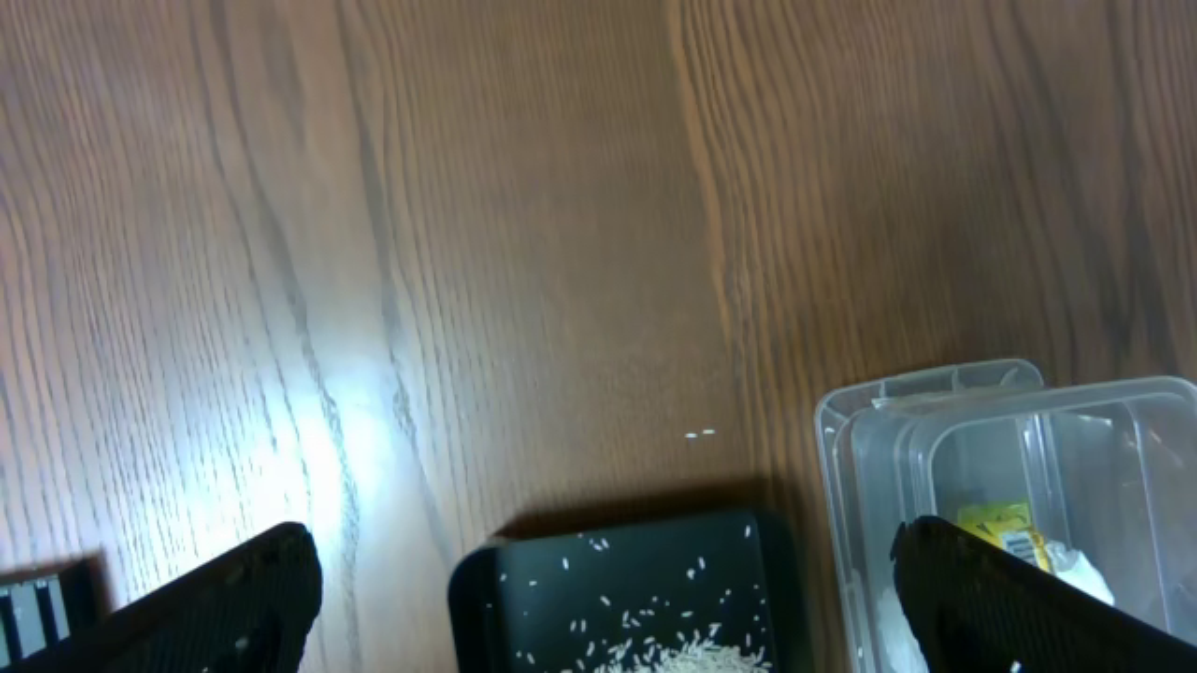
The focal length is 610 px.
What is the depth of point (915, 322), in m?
0.372
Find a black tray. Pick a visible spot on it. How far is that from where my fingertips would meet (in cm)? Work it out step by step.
Where the fingertips would meet: at (596, 552), depth: about 9.5 cm
Black tray: at (633, 561), depth: about 36.2 cm
Ahead = object depth - fingertip depth = 36.2 - 9.5 = 26.7 cm
Right of the fingertips: about 1.9 cm
Down from the fingertips: about 10.0 cm
Straight-line distance = sqrt(ahead^2 + right^2 + down^2) = sqrt(26.7^2 + 1.9^2 + 10.0^2) = 28.6 cm
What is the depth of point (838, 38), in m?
0.371
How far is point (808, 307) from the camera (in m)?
0.369
